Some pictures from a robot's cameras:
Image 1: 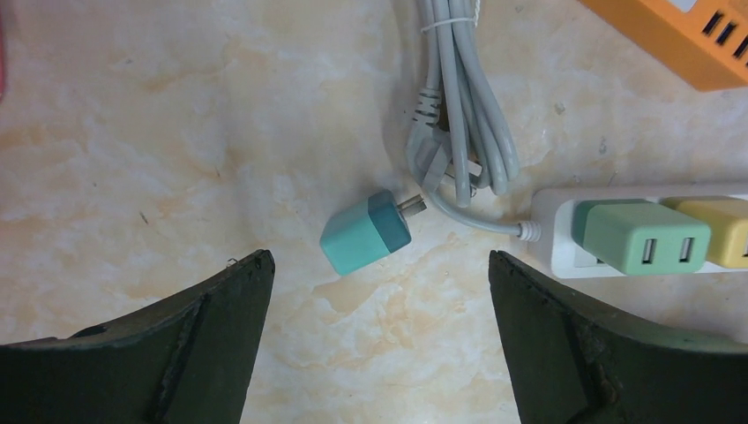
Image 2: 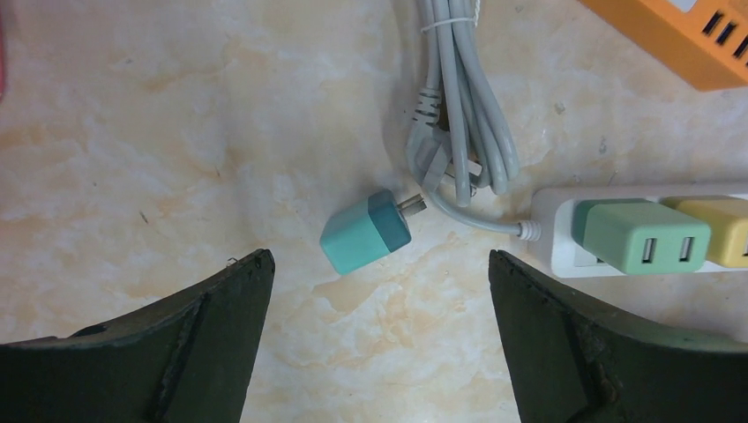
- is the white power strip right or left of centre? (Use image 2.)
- Right.
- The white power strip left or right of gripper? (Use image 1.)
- Right.
